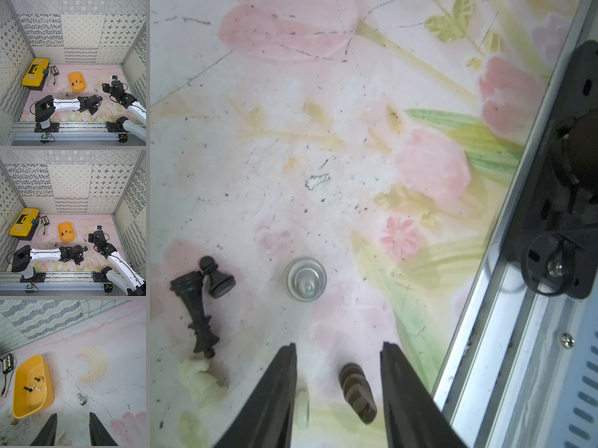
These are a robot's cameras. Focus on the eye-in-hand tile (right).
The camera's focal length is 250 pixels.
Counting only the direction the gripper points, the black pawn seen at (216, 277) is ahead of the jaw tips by 5.7 cm.
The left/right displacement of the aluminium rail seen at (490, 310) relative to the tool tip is 11.1 cm to the right.
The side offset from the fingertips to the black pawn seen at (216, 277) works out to 7.4 cm to the left.
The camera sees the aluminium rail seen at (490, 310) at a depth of 18.5 cm.
